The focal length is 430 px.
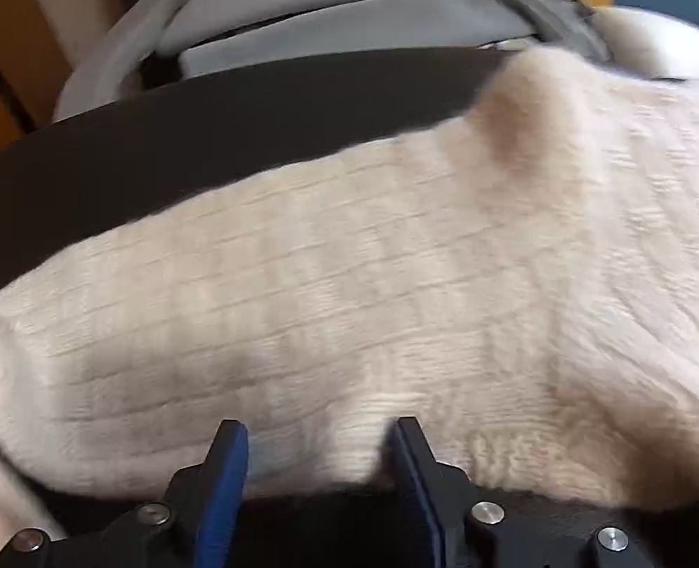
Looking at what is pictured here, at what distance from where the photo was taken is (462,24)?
17.67 inches

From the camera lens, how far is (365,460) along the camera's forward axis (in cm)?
11.8

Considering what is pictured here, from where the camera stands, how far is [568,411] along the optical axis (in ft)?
0.39

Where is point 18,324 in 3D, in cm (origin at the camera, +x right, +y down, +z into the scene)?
(-14.9, 1.6, 15.4)

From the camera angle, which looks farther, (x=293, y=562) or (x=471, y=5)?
(x=471, y=5)

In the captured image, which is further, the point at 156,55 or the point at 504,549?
the point at 156,55

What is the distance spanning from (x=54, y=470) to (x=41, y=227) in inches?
6.80

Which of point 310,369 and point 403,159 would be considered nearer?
point 310,369

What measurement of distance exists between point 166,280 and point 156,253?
0.058 feet

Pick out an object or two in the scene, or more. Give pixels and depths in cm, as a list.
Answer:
- cream sweater (385, 317): 14.0 cm

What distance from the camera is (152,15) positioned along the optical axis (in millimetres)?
475

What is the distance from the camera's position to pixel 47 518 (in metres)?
0.12

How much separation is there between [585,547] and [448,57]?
29.8 cm

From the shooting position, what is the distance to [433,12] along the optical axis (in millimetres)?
444

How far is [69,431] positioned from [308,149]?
0.18 meters

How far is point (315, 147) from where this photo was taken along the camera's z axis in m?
0.23

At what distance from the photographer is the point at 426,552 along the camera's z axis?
7.0 cm

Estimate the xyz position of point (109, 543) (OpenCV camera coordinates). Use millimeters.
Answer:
(-43, 47, 59)
